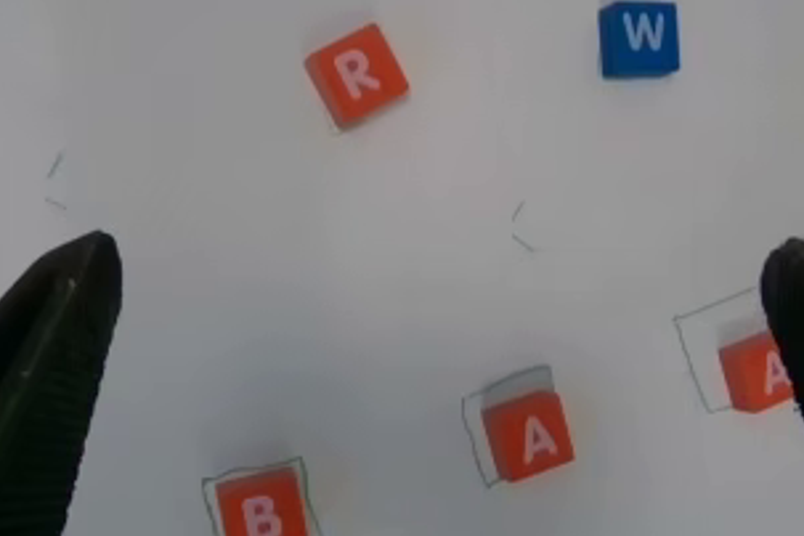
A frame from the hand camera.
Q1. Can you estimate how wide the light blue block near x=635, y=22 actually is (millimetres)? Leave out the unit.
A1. 33

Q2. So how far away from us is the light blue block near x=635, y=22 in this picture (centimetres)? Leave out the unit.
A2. 36.0

